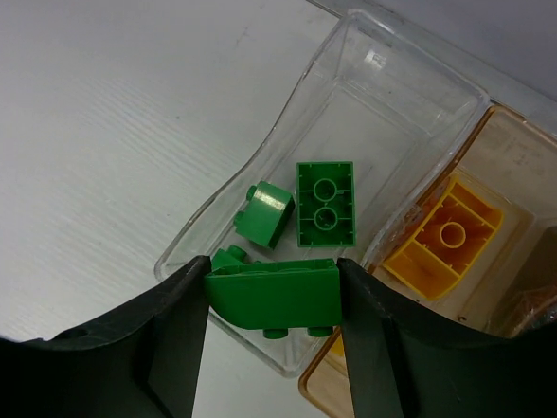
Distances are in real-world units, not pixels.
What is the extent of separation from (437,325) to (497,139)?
5.86 inches

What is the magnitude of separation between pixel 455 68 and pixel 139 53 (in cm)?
20.9

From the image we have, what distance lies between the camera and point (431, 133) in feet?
0.75

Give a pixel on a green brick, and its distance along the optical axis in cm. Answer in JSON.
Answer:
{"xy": [274, 291], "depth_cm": 12.4}

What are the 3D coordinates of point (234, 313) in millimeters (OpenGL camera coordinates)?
(-15, -36, -128)

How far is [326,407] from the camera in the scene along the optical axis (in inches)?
6.23

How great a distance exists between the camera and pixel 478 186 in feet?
0.76

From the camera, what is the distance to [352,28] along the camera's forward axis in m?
0.23

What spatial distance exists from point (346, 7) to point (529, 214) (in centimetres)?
17.7

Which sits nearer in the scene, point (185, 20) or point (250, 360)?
point (250, 360)

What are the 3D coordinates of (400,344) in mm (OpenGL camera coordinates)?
(23, -26, -71)

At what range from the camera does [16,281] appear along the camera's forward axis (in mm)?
227

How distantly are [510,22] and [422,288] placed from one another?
16.1 centimetres

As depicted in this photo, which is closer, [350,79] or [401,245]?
[401,245]

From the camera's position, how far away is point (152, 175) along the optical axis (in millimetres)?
235

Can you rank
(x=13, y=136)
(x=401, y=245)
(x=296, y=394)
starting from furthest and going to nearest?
(x=13, y=136) → (x=296, y=394) → (x=401, y=245)

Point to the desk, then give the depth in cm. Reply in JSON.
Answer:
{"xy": [86, 129], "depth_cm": 23.9}

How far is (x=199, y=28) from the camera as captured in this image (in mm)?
246

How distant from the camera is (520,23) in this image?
212mm

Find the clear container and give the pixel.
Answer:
(404, 45)
